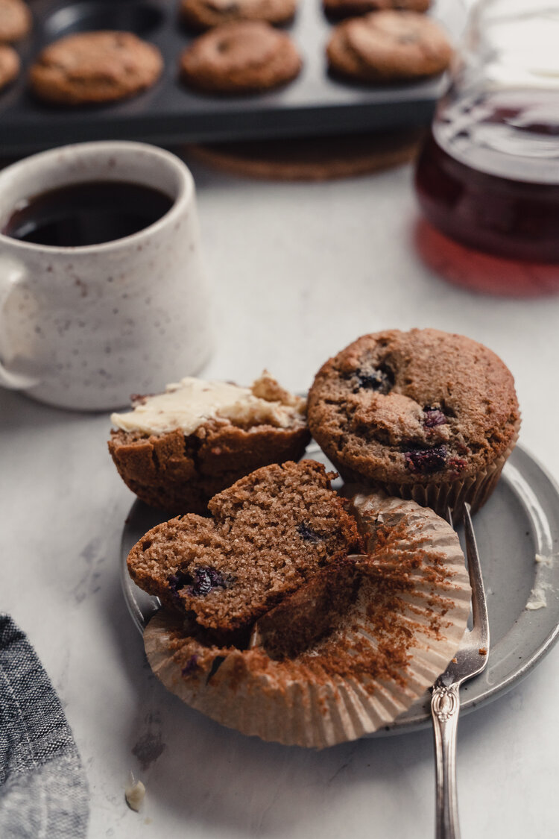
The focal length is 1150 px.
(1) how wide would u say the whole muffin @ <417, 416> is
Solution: 76 mm
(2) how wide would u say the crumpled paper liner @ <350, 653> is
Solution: 93 mm
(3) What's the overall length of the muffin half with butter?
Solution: 73 mm
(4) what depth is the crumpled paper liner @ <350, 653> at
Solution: 364 mm
